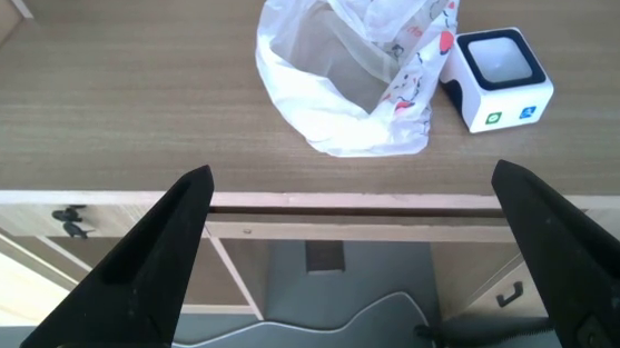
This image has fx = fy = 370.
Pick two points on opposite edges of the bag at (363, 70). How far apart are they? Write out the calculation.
Real size ≈ 21.2 cm
Endpoints: (258, 70), (440, 70)
Apparent size = 440 - 258 = 182 px
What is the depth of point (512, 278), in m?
0.700
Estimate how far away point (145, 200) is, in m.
0.406
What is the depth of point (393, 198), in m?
0.404
